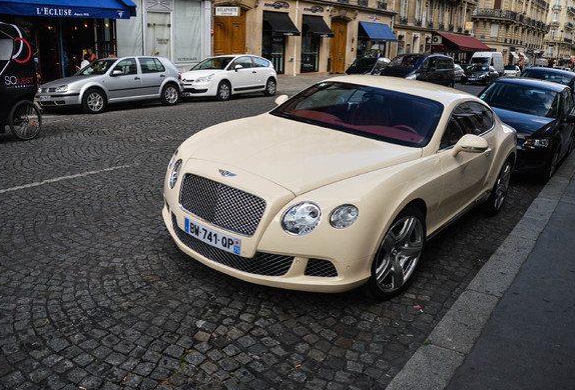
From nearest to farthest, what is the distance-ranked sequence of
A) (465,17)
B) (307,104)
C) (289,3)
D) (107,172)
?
(307,104) < (107,172) < (289,3) < (465,17)

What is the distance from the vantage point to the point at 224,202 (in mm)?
3808

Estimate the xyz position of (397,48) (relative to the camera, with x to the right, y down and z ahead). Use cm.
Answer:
(897, -1200, 4453)

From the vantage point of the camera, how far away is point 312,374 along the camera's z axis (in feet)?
10.4

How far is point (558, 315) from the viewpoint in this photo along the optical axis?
3985 millimetres

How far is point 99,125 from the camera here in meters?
11.8

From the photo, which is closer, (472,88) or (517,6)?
(472,88)

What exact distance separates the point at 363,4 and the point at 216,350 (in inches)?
1514

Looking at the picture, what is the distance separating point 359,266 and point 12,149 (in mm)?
7299

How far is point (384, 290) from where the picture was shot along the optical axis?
404 centimetres

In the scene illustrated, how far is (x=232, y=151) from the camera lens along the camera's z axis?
165 inches

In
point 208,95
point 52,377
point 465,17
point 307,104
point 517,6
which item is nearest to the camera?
point 52,377

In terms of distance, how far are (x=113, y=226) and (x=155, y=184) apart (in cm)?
171

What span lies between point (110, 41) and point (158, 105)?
7425 mm

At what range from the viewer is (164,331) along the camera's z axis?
3.47m

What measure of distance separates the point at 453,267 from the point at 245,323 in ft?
7.12

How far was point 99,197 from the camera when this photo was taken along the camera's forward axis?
6282mm

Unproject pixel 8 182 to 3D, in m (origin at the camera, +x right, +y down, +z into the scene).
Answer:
(-3.47, -0.16, 6.82)

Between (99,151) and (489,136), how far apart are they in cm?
607

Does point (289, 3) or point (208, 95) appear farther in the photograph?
point (289, 3)

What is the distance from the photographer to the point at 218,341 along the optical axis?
11.2 feet

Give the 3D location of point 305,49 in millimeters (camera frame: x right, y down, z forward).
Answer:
(1105, -9168, 34323)

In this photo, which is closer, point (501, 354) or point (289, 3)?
point (501, 354)
